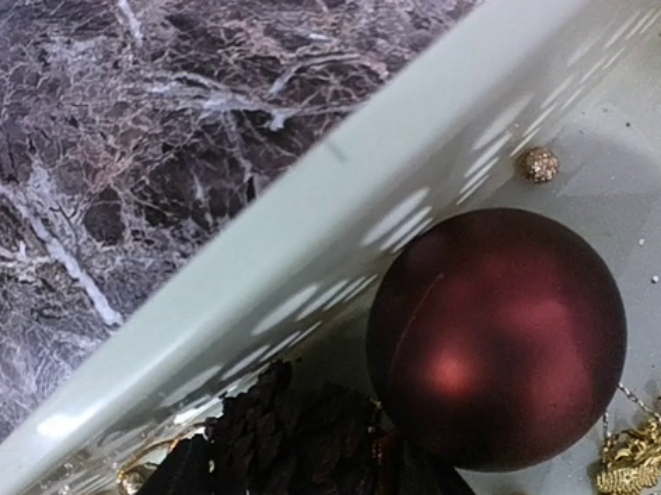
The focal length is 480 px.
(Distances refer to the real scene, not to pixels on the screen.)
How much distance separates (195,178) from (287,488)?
8.4cm

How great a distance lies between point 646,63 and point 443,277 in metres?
0.090

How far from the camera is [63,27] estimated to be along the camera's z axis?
139 millimetres

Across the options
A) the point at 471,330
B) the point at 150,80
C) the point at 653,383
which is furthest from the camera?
the point at 150,80

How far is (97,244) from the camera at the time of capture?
0.134 metres

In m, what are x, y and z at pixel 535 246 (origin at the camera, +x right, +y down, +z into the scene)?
(0.033, 0.000, 0.073)

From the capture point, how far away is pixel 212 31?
0.127m

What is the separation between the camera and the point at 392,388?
3.08 inches

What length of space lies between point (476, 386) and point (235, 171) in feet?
0.276

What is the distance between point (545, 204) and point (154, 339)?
9.7 centimetres

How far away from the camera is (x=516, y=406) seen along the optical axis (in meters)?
0.070

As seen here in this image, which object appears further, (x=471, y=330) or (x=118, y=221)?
(x=118, y=221)

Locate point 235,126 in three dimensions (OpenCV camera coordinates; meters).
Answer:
(-0.025, -0.033, 0.125)

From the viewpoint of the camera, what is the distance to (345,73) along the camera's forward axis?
119 mm

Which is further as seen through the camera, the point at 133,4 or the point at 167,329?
the point at 133,4

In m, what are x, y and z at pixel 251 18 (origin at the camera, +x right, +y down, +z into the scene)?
(-0.022, -0.065, 0.124)

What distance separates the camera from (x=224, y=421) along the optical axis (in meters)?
0.093

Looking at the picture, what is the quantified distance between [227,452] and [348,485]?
0.025 metres

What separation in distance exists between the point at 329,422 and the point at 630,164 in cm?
9.5

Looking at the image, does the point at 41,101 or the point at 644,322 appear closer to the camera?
the point at 644,322

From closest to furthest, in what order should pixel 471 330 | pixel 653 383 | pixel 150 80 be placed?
pixel 471 330 < pixel 653 383 < pixel 150 80

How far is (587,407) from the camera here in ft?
0.231

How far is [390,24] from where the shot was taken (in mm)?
117
